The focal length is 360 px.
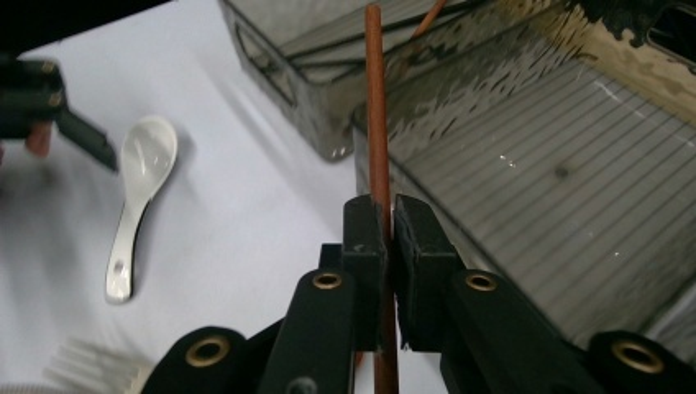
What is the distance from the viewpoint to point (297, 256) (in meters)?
0.230

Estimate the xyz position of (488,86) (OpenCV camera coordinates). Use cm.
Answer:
(10.2, -8.1, 25.9)

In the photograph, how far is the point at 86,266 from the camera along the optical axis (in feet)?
0.768

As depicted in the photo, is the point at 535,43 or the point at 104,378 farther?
the point at 535,43

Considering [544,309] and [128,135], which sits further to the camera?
[128,135]

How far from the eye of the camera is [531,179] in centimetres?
25.0

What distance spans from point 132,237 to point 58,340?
70 mm

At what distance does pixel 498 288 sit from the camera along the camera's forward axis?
6.7 centimetres

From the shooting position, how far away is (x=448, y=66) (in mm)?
215

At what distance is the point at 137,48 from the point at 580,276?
0.429m

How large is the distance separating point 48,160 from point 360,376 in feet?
0.962

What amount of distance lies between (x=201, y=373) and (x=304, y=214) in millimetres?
195

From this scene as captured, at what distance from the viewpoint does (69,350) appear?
0.206m

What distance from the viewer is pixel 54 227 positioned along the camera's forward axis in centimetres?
25.1

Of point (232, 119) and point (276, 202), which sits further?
point (232, 119)

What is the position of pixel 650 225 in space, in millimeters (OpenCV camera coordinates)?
(194, 18, 226)

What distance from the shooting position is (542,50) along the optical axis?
0.268 meters

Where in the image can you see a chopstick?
[375,99]
